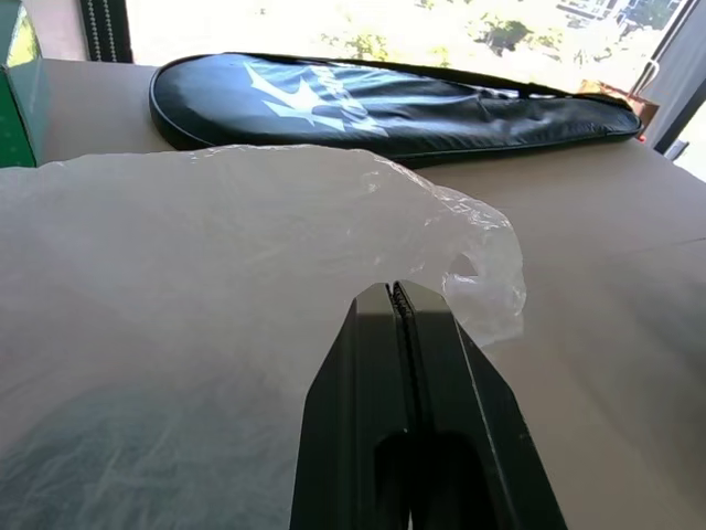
deeper of pixel 600,103 and pixel 392,95	pixel 600,103
larger camera distance pixel 139,130 or pixel 396,401	pixel 139,130
closer to viewer pixel 479,130 vs pixel 436,317	pixel 436,317
dist pixel 139,130 to pixel 355,131	19.0 centimetres
